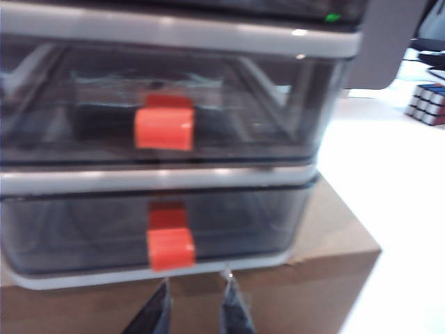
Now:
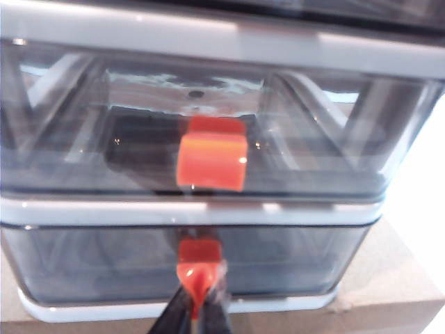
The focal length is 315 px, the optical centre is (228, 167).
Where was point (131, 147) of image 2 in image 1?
[104, 125]
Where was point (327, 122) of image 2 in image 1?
[267, 99]
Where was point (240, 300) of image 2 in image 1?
[209, 262]
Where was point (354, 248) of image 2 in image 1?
[302, 209]
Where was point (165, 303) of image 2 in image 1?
[142, 268]
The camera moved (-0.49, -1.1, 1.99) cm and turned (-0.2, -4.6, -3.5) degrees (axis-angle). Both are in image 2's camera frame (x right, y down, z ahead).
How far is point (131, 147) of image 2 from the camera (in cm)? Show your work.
Same point in image 1: (104, 125)
Lens distortion: small
With the camera's turn undone = (104, 125) rotated by (0.2, 4.6, 3.5) degrees = (135, 119)
Disparity in y = 119 − 147 = -28 px
Pixels from centre = 119 − 167 = -48 px
Depth = (focal length × move down − pixels from centre × move ahead) / disparity = (315 × (-1.1) − (-48) × 1.99) / (-28) = (-346.5 − (-95.52)) / (-28) = -250.98 / (-28) = 9.0 cm
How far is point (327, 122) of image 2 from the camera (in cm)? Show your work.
Same point in image 1: (267, 99)
Lens distortion: small
With the camera's turn undone = (267, 99) rotated by (0.2, 4.6, 3.5) degrees = (297, 100)
Disparity in x = 297 − 327 = -30 px
Pixels from centre = 297 − 228 = 69 px
Depth = (focal length × move right − pixels from centre × move ahead) / disparity = (315 × (-0.49) − 69 × 1.99) / (-30) = (-154.35 − 137.31) / (-30) = -291.66 / (-30) = 9.7 cm
